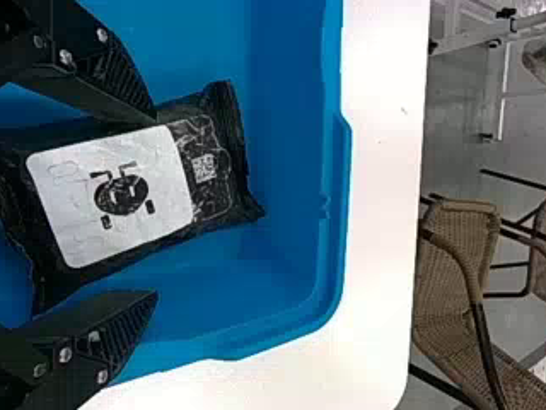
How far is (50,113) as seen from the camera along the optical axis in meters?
0.188

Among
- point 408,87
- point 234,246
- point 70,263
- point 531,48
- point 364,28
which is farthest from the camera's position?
point 531,48

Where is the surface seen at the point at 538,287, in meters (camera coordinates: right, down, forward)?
(1.098, 0.343, 1.489)

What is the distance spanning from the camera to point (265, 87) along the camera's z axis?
23.9cm

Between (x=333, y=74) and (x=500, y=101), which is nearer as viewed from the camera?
(x=333, y=74)

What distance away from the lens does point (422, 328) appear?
1062 mm

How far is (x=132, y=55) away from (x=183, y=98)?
0.118 feet

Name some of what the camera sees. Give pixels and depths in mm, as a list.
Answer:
- package (121, 193): 178 mm

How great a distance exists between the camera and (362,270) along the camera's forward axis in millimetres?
345

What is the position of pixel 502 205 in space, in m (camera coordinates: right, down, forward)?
(1.318, 0.005, 2.076)

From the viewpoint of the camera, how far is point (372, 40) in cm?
31.8

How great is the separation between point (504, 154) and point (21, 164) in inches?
92.67

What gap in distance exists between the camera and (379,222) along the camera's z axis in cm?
35.0

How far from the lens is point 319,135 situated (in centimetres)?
20.9

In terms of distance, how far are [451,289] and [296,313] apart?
110.3 centimetres

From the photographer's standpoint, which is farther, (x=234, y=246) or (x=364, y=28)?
(x=364, y=28)

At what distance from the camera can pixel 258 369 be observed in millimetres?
295

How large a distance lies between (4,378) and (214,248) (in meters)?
0.149
